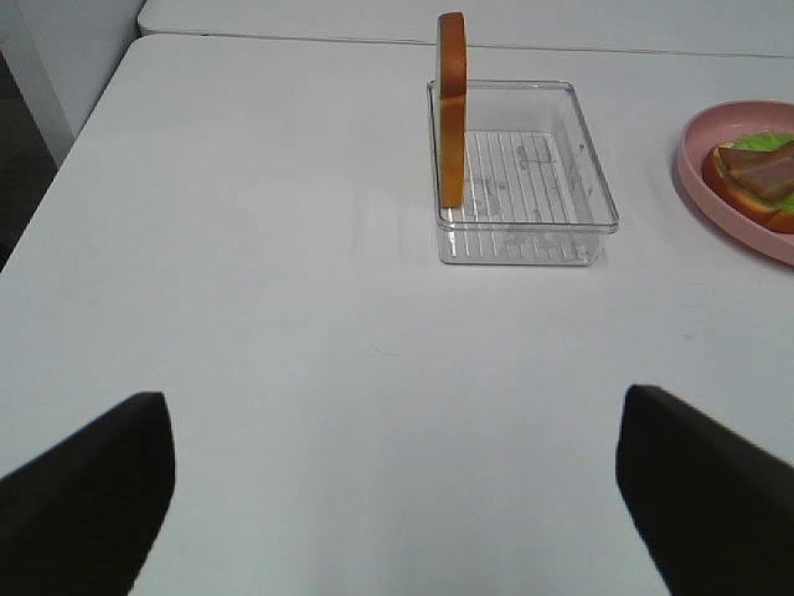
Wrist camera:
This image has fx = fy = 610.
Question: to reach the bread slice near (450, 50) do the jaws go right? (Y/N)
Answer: Y

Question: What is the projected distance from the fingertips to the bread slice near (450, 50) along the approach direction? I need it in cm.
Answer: 37.4 cm

